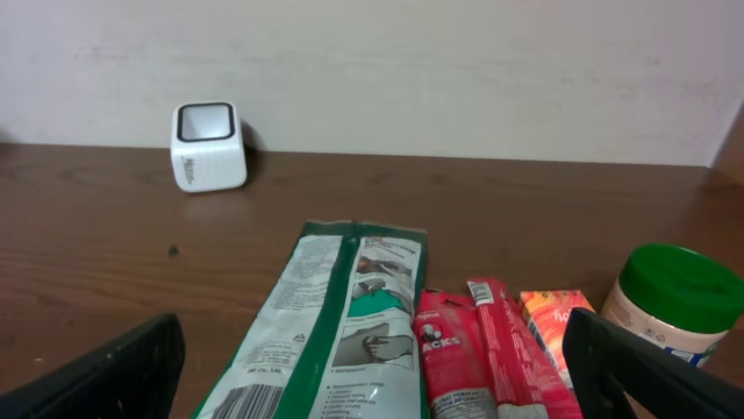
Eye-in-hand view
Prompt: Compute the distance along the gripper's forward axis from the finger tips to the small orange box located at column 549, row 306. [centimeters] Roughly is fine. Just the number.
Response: 17

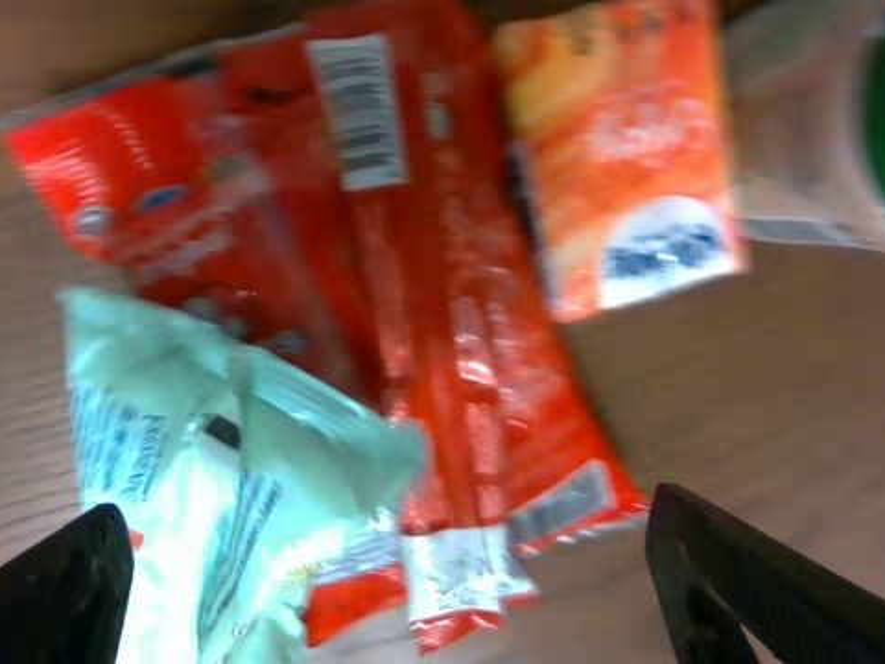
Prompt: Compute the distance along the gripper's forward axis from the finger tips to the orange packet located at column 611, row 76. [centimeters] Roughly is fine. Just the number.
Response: 8

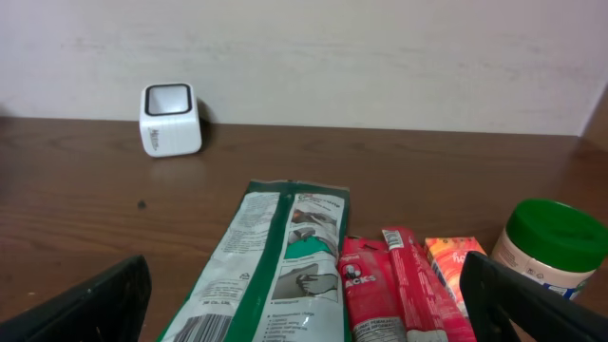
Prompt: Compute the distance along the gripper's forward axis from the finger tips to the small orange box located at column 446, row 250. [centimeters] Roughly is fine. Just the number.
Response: 17

